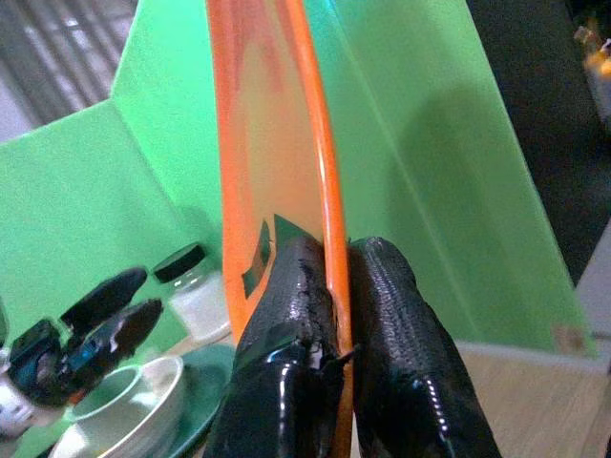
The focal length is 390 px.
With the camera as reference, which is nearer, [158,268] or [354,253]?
[354,253]

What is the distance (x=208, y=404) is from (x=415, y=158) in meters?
0.34

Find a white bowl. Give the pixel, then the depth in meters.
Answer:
(134, 405), 0.410 meters

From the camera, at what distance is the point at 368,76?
10.84 inches

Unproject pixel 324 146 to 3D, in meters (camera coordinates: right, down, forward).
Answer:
(0.004, -0.015, 0.076)

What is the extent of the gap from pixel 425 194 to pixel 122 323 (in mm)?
269

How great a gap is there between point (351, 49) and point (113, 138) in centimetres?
58.9

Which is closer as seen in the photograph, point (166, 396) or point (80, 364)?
point (80, 364)

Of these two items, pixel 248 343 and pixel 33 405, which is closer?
pixel 248 343

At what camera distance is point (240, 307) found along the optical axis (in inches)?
8.67

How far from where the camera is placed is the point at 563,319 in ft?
0.88

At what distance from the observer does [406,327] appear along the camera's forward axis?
6.1 cm

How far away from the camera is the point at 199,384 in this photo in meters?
0.47

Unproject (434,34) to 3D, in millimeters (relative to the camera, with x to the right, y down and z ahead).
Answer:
(77, -113, 226)

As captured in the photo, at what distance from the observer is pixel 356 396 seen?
0.216 ft

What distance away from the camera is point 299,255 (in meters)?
0.07

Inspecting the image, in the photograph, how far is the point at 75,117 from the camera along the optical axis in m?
0.69

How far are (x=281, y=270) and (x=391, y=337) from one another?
0.077ft
